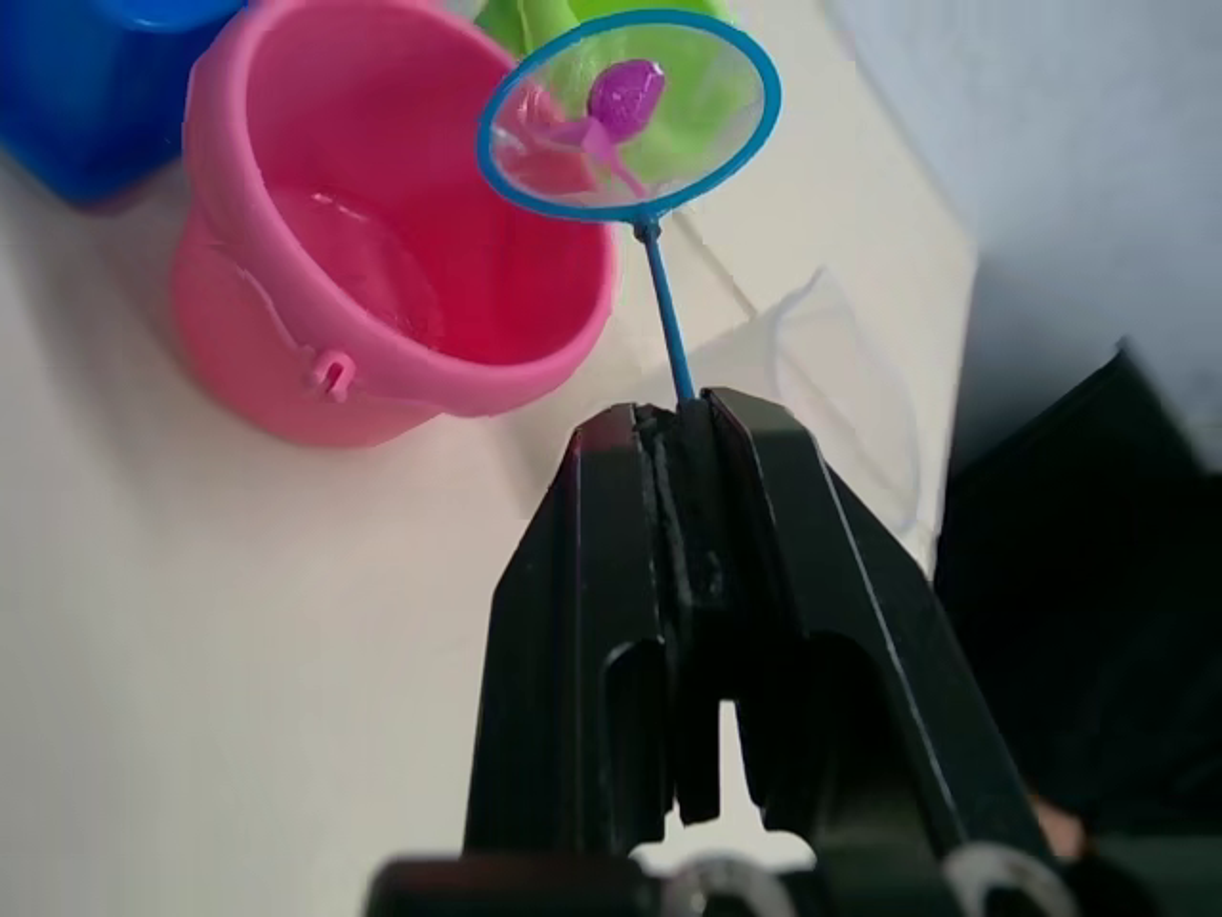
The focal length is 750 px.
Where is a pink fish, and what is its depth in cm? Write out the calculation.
Position in the image: (621, 98)
Endpoints: (598, 160), (659, 65)
Size in the image = √((659 - 598)² + (160 - 65)²) = 113 px
Real size ≈ 2.7 cm
Distance from the camera = focal length · real size / size in the image = 750 · 2.7 / 113 = 17.9 cm
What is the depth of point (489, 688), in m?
0.062
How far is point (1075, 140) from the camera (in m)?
0.706
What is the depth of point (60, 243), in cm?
21.4
